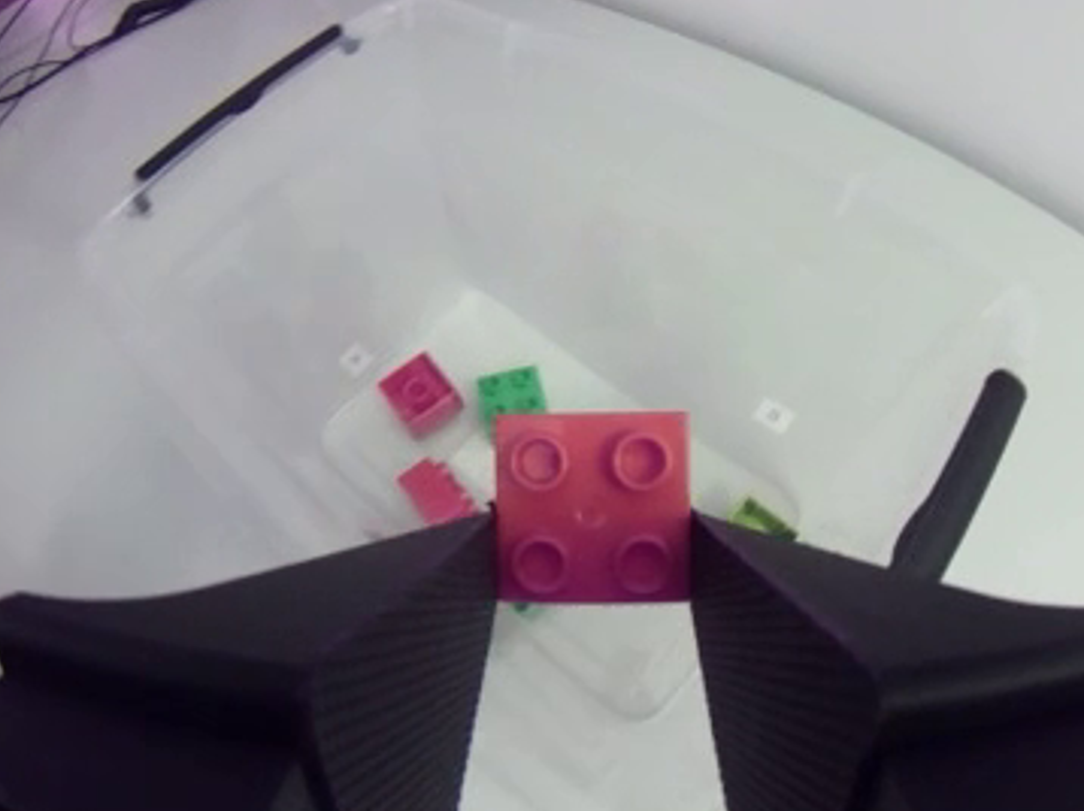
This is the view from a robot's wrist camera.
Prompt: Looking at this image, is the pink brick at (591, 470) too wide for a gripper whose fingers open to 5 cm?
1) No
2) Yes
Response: 1

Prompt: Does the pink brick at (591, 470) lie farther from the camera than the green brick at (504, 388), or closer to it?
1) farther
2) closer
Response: 2

